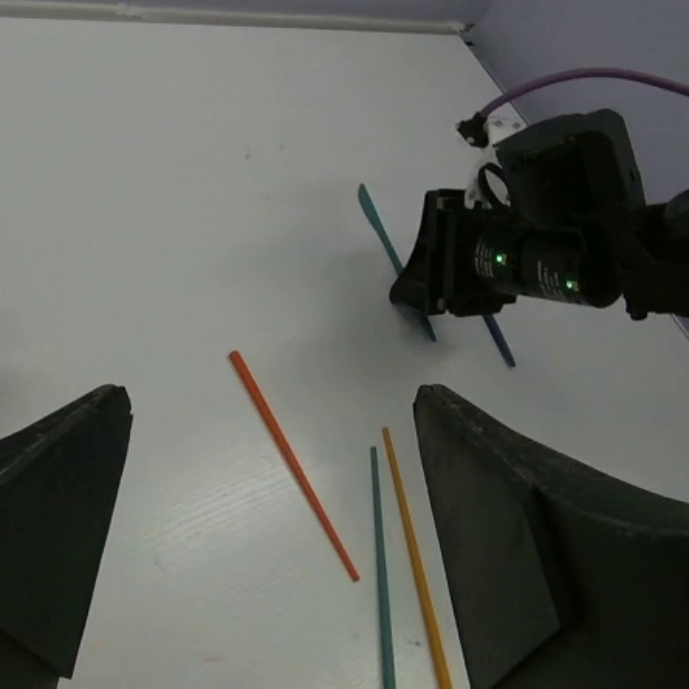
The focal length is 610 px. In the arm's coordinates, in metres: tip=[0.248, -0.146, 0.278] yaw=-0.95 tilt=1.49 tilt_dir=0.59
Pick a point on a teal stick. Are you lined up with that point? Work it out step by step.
Teal stick: pixel (375, 476)
Where the gripper would land if lowered vertically: (123, 592)
Offset right in the image: about 0.174 m
Offset up in the image: about 0.094 m
Image right, in the arm's axes = (cos(yaw), sin(yaw)) = (cos(-0.95), sin(-0.95)) = (0.582, -0.813)
Image up, in the arm's axes = (-sin(yaw), cos(yaw)) = (0.813, 0.582)
Move = offset right * image right + offset up * image up = 0.174 * (0.582, -0.813) + 0.094 * (0.813, 0.582) = (0.178, -0.087) m
Target = tip + move = (0.248, -0.146) + (0.178, -0.087) = (0.426, -0.233) m
Distance to move = sqrt(0.178^2 + (-0.087)^2) = 0.198 m
Lined up (within 0.02 m)? 0.198 >= 0.02, so no
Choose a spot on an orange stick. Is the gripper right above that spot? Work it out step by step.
Orange stick: pixel (240, 367)
Where the gripper would land if lowered vertically: (123, 592)
Offset right in the image: about 0.062 m
Offset up in the image: about 0.162 m
Image right, in the arm's axes = (cos(yaw), sin(yaw)) = (cos(-0.95), sin(-0.95)) = (0.582, -0.813)
Image up, in the arm's axes = (-sin(yaw), cos(yaw)) = (0.813, 0.582)
Move = offset right * image right + offset up * image up = 0.062 * (0.582, -0.813) + 0.162 * (0.813, 0.582) = (0.168, 0.044) m
Target = tip + move = (0.248, -0.146) + (0.168, 0.044) = (0.416, -0.102) m
Distance to move = sqrt(0.168^2 + 0.044^2) = 0.174 m
Lined up (within 0.02 m)? 0.174 >= 0.02, so no
